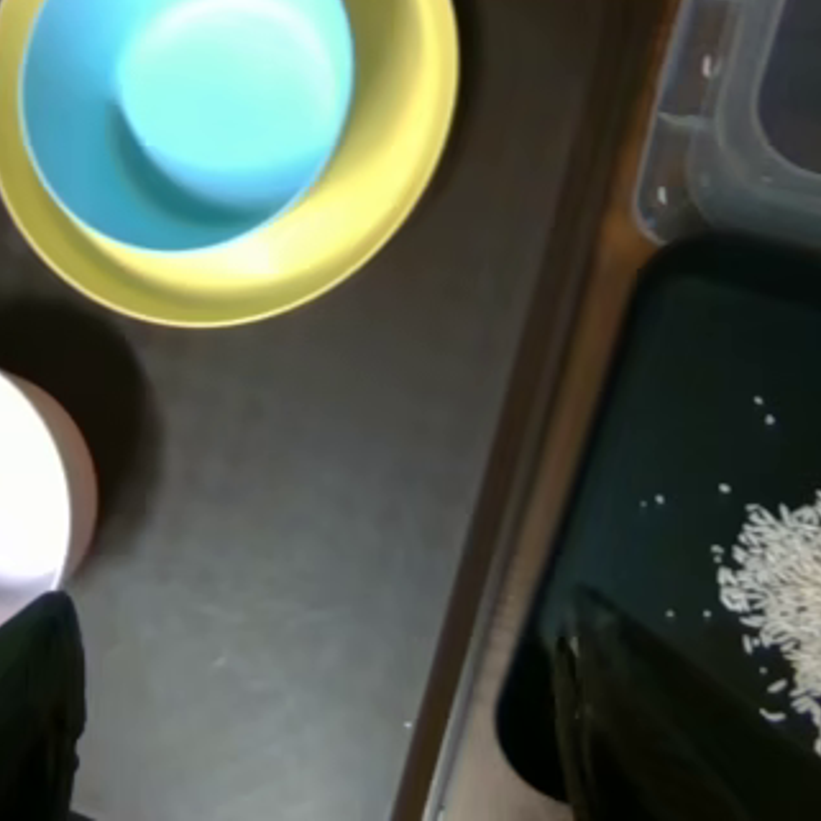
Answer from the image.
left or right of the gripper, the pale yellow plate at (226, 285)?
left
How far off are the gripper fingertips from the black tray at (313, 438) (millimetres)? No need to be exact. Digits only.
227
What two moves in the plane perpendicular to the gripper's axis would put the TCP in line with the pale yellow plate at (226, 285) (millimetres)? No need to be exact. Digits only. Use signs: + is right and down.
(-31, 37)
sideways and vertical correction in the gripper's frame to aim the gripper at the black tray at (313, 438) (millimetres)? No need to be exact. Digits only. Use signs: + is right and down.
(3, 91)
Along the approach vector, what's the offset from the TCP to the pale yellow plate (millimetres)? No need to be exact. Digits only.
232
